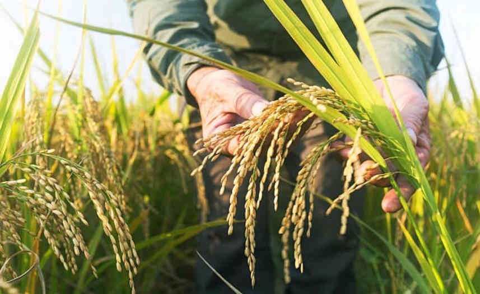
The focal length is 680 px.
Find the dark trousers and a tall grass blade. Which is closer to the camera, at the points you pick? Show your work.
Dark trousers: at (268, 267), depth: about 107.0 cm
Tall grass blade: at (251, 77), depth: about 51.2 cm
Comparison: 51.2 < 107.0
Answer: tall grass blade
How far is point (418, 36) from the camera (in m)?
0.804
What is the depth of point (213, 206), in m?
1.008
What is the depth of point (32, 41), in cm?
58.4
